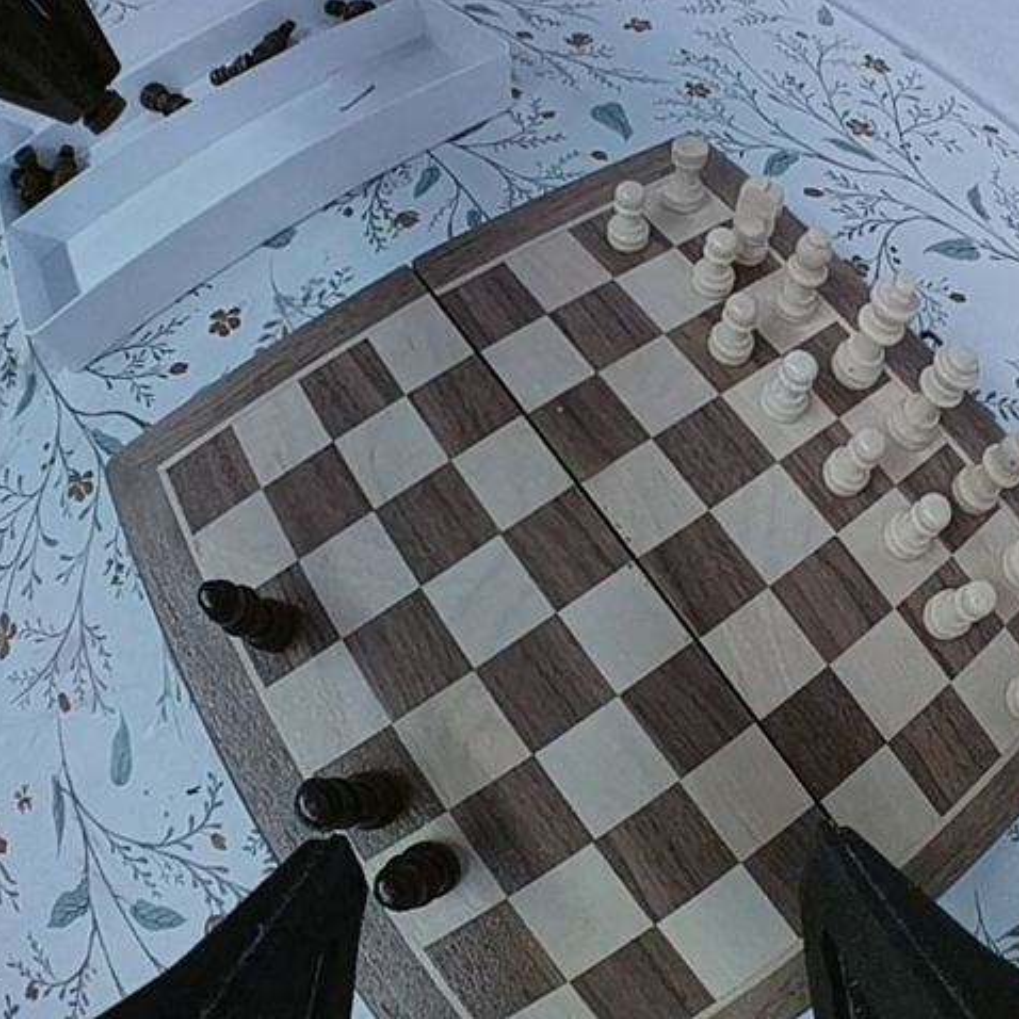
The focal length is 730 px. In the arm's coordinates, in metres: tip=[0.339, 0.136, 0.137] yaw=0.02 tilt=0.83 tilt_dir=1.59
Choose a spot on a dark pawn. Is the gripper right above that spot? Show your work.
Dark pawn: pixel (421, 875)
Spot straight below the gripper: (578, 831)
Offset right in the picture ≈ -0.038 m
Offset up in the picture ≈ -0.010 m
Picture right, in the arm's axes = (cos(yaw), sin(yaw)) = (cos(0.02), sin(0.02)) = (1.000, 0.020)
Picture up, in the arm's axes = (-sin(yaw), cos(yaw)) = (-0.020, 1.000)
Move = offset right * picture right + offset up * picture up = -0.038 * (1.000, 0.020) + (-0.010) * (-0.020, 1.000) = (-0.038, -0.011) m
Goal = tip + move = (0.339, 0.136) + (-0.038, -0.011) = (0.301, 0.125) m
Length of the move = sqrt((-0.038)^2 + (-0.011)^2) = 0.040 m
Lined up (within 0.02 m)? 0.040 >= 0.02, so no
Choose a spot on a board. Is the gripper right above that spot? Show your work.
Board: pixel (634, 655)
Spot straight below the gripper: (578, 831)
Offset right in the picture ≈ 0.018 m
Offset up in the picture ≈ 0.051 m
Picture right, in the arm's axes = (cos(yaw), sin(yaw)) = (cos(0.02), sin(0.02)) = (1.000, 0.020)
Picture up, in the arm's axes = (-sin(yaw), cos(yaw)) = (-0.020, 1.000)
Move = offset right * picture right + offset up * picture up = 0.018 * (1.000, 0.020) + 0.051 * (-0.020, 1.000) = (0.017, 0.051) m
Goal = tip + move = (0.339, 0.136) + (0.017, 0.051) = (0.356, 0.187) m
Length of the move = sqrt(0.017^2 + 0.051^2) = 0.054 m
Lined up (within 0.02 m)? 0.054 >= 0.02, so no
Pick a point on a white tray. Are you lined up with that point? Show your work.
White tray: pixel (173, 197)
Spot straight below the gripper: (578, 831)
Offset right in the picture ≈ -0.204 m
Offset up in the picture ≈ 0.289 m
Picture right, in the arm's axes = (cos(yaw), sin(yaw)) = (cos(0.02), sin(0.02)) = (1.000, 0.020)
Picture up, in the arm's axes = (-sin(yaw), cos(yaw)) = (-0.020, 1.000)
Move = offset right * picture right + offset up * picture up = -0.204 * (1.000, 0.020) + 0.289 * (-0.020, 1.000) = (-0.210, 0.285) m
Goal = tip + move = (0.339, 0.136) + (-0.210, 0.285) = (0.129, 0.421) m
Length of the move = sqrt((-0.210)^2 + 0.285^2) = 0.354 m
Lined up (within 0.02 m)? 0.354 >= 0.02, so no
